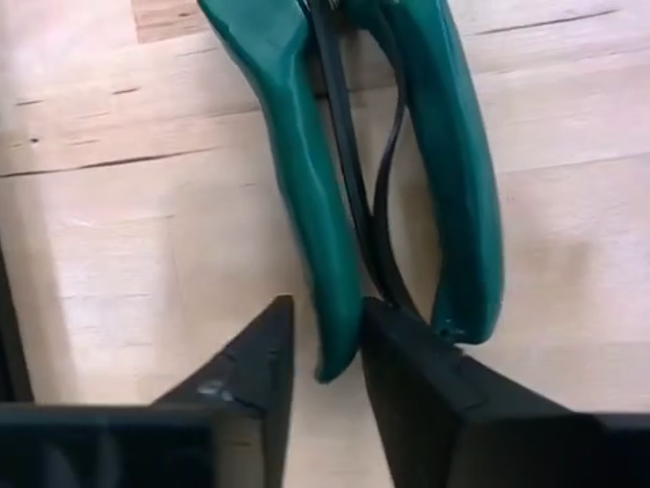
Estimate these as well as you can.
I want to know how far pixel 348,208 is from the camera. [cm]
10.3 cm.
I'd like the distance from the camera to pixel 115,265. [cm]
Roughly 11.4 cm from the viewpoint.
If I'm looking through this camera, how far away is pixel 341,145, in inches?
Close to 3.9 in.
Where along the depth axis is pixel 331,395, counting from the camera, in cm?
Around 11.6 cm.
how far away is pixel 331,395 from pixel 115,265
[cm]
Straight line: 6.7 cm.
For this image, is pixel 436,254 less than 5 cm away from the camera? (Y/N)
N
